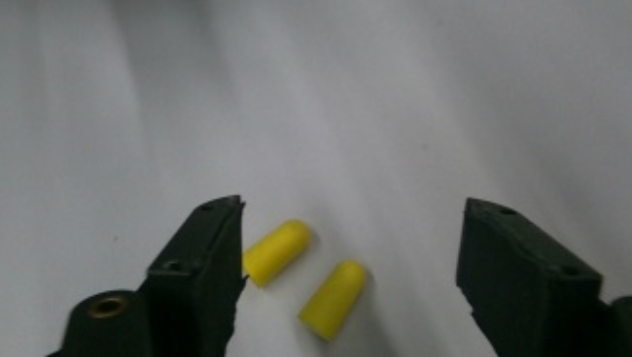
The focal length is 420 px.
What depth does the camera see the point at (512, 198) at in metres? Round it.
Answer: Approx. 0.14 meters.
What depth does the camera see the point at (133, 276) at in metres? Round it.
Answer: Approx. 0.15 meters.
What depth does the camera see the point at (494, 324) at in metres? Round it.
Answer: Approx. 0.08 meters.
What depth does the camera see the point at (432, 260) at in metres? Round it.
Answer: Approx. 0.14 meters.
